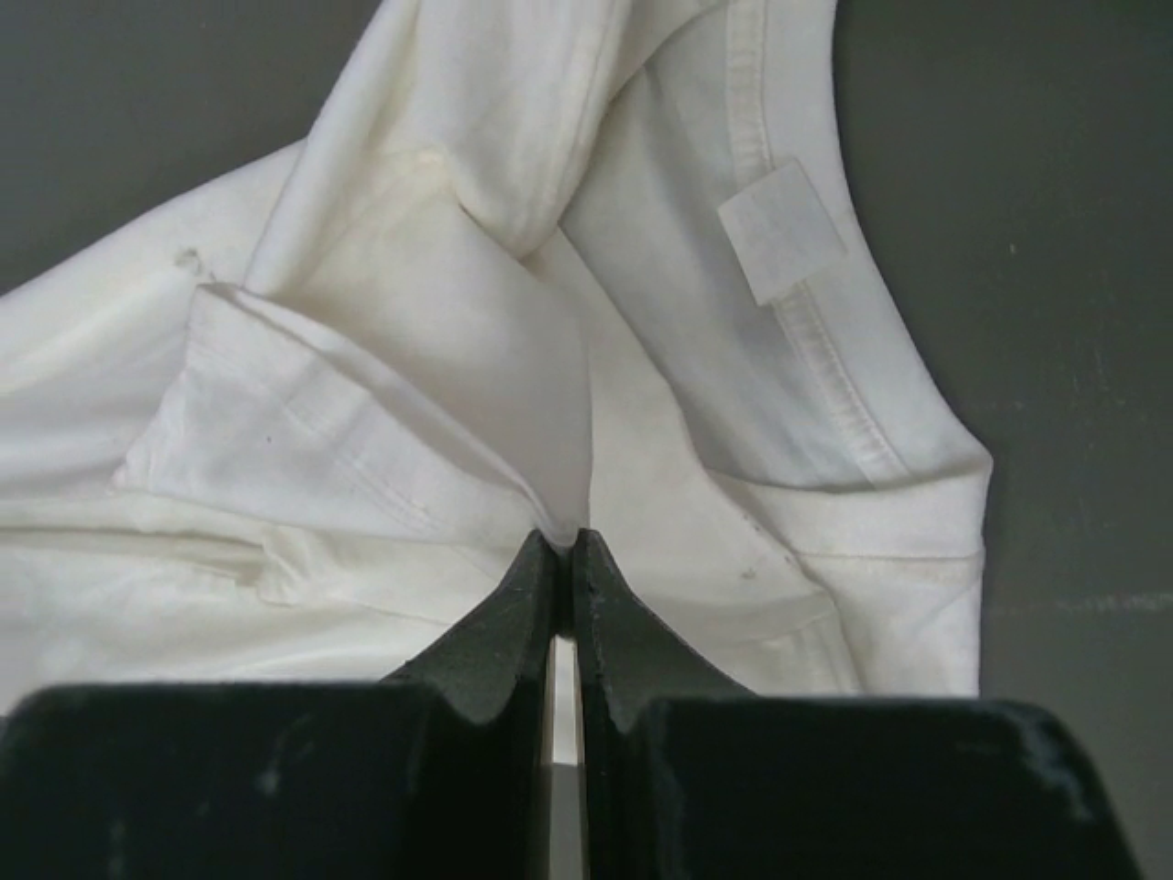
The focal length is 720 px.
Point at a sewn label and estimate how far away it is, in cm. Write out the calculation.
Pixel: (776, 220)
Edges: (751, 184), (804, 278)
Size in the image = √((804 − 751)² + (278 − 184)²) = 108 px
Actual size ≈ 3.0 cm
Distance from the camera = focal length × actual size / size in the image = 720 × 3.0 / 108 = 20.0 cm
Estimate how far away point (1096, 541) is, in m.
0.19
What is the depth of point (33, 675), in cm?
43.1
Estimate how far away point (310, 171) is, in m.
0.18
